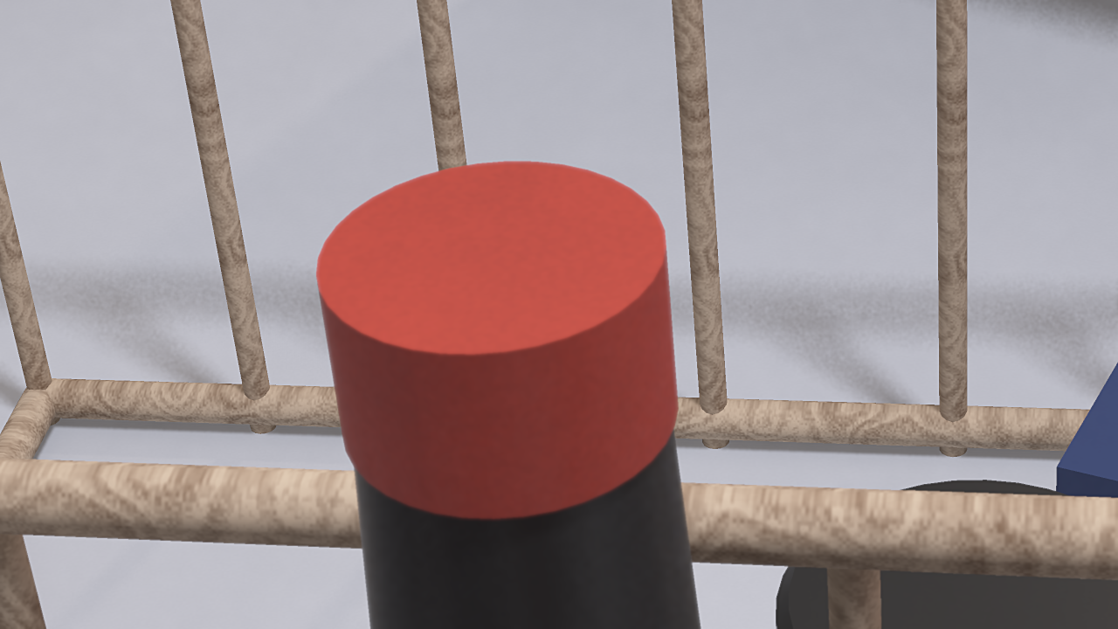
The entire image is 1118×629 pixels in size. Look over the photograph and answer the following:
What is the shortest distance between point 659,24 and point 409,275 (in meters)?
0.53

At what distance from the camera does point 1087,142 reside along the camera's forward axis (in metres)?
0.68

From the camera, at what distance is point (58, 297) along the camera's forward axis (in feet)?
2.16

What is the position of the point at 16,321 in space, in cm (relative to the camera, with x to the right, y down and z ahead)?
(-12.1, 0.1, 59.7)

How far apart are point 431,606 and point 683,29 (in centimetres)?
30.5

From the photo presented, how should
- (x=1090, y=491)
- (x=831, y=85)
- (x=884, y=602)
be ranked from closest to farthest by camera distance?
1. (x=884, y=602)
2. (x=1090, y=491)
3. (x=831, y=85)

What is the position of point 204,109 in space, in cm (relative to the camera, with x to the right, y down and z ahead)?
(-7.3, -4.2, 55.6)

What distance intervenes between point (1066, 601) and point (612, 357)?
188 mm

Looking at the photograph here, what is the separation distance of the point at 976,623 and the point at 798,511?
10.0cm

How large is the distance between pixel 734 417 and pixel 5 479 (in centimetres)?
28.2

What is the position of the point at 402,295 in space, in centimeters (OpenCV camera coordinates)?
(-1.3, -0.2, 22.5)

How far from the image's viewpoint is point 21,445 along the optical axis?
592 mm

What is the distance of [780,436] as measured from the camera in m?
0.58

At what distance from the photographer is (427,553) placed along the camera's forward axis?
0.760 feet

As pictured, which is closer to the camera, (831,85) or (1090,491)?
(1090,491)

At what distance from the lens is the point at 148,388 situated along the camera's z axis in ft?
1.98

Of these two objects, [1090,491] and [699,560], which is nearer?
[699,560]

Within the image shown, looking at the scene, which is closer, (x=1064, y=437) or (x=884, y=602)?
(x=884, y=602)

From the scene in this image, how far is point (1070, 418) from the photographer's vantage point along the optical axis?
566mm

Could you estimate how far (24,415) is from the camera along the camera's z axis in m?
0.60

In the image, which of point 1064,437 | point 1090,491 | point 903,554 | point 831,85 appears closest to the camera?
point 903,554

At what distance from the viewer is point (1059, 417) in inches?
22.30

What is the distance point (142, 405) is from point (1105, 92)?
0.867 ft
